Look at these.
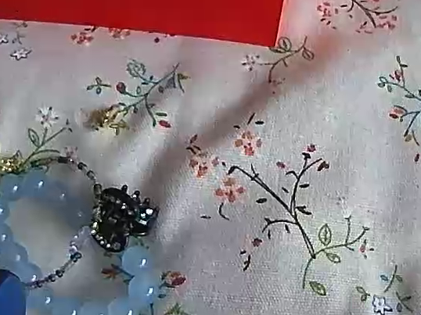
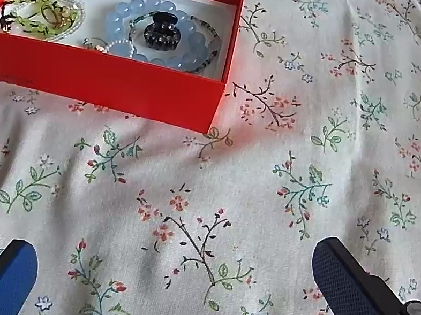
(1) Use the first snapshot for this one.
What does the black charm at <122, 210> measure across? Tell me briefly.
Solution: 0.025 meters or so.
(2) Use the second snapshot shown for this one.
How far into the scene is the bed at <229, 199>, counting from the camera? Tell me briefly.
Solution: Its depth is about 0.200 meters.
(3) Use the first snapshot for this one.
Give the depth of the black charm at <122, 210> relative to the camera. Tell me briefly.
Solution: It's roughly 0.181 meters from the lens.
